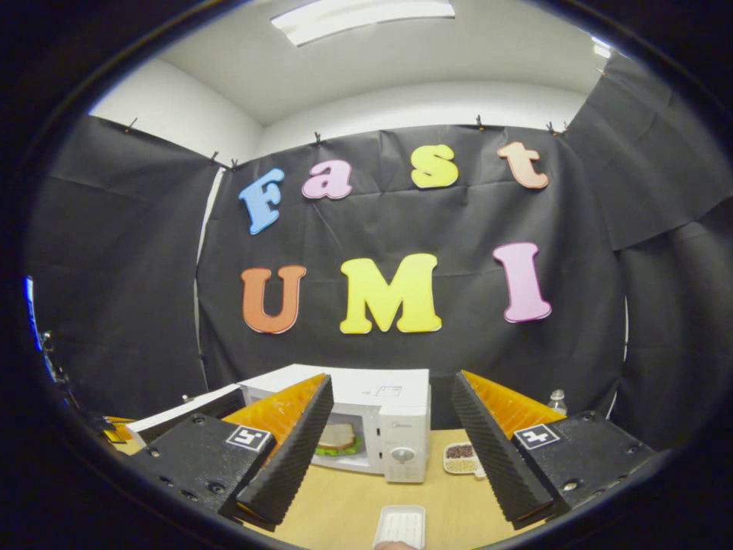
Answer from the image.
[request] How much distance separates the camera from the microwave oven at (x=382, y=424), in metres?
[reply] 0.362
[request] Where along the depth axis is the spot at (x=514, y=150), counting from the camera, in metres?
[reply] 0.819
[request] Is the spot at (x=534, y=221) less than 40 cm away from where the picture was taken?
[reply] no
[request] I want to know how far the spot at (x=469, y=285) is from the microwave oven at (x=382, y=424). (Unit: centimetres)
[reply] 60.1
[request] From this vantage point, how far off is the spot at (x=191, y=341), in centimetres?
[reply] 85.2
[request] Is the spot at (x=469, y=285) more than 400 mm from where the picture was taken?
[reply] yes
